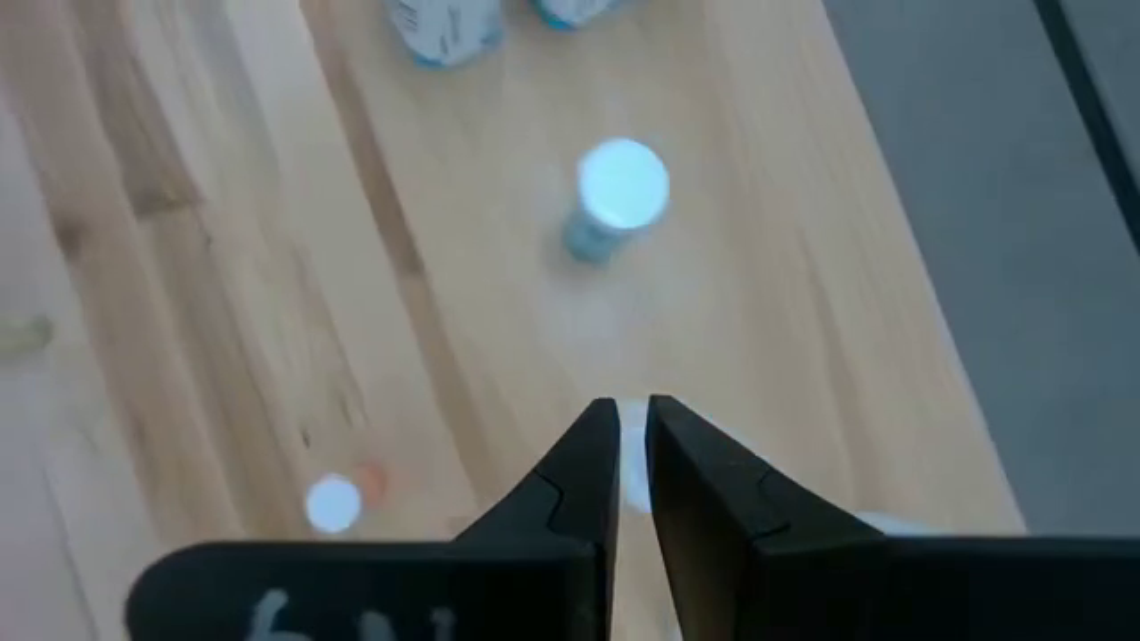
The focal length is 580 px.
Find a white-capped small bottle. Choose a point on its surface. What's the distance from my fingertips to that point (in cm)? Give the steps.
Where the fingertips would meet: at (631, 422), depth ≈ 10.9 cm
White-capped small bottle: at (449, 29), depth ≈ 20.3 cm
Ahead = object depth - fingertip depth = 20.3 - 10.9 = 9.4 cm
Right of the fingertips ≈ -5.5 cm
Down from the fingertips ≈ -12.2 cm
Total distance = sqrt(ahead^2 + right^2 + down^2) = sqrt(9.4^2 + (-5.5)^2 + (-12.2)^2) = 16.4 cm
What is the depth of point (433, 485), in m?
0.353
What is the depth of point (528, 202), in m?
0.226
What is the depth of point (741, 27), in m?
0.245
